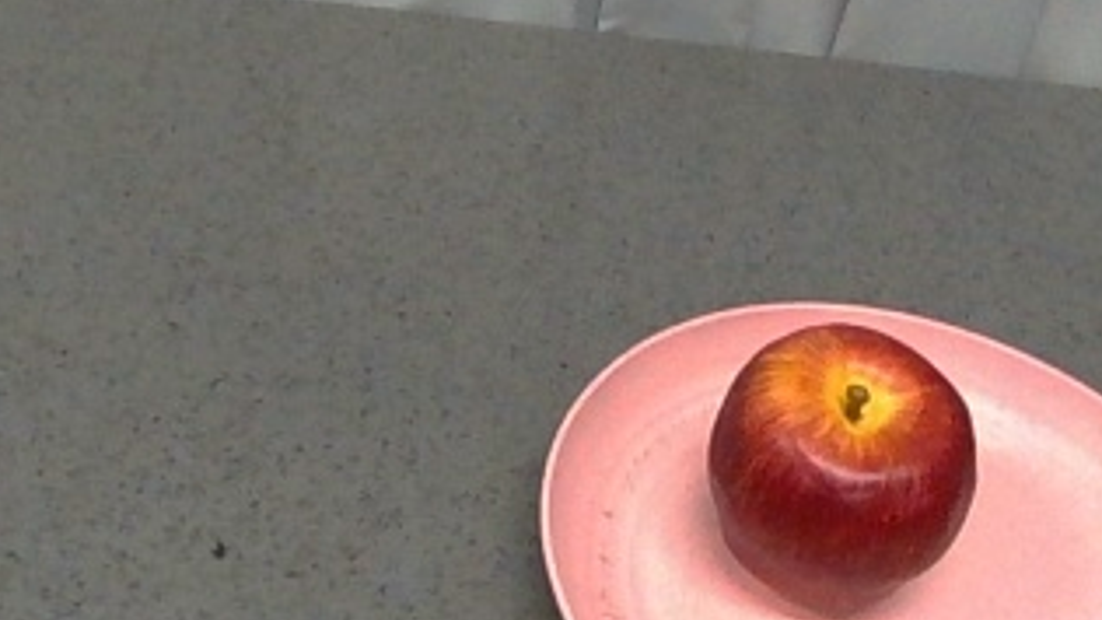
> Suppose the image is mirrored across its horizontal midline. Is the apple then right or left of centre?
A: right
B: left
A
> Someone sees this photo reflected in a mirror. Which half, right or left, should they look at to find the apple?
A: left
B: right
A
